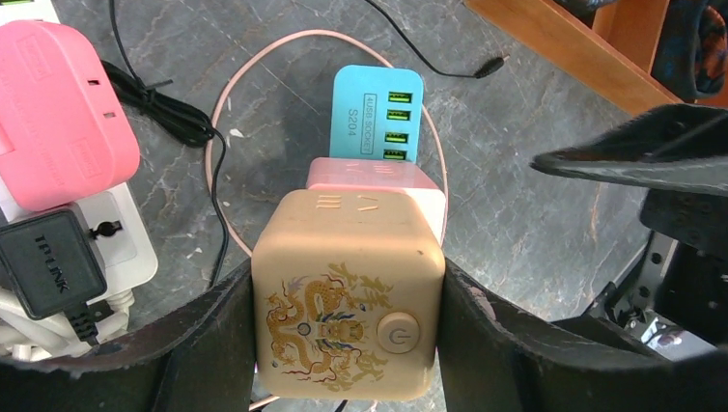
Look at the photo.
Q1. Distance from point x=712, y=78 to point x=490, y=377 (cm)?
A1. 45.1 centimeters

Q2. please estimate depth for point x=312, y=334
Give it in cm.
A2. 12.2 centimeters

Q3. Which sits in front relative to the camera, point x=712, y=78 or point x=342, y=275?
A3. point x=342, y=275

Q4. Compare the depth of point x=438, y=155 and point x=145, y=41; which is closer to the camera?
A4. point x=145, y=41

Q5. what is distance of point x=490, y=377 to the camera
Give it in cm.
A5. 8.0 centimeters

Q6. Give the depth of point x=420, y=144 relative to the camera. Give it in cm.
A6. 31.1 centimeters

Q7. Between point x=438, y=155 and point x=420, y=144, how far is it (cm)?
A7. 2.0 centimeters

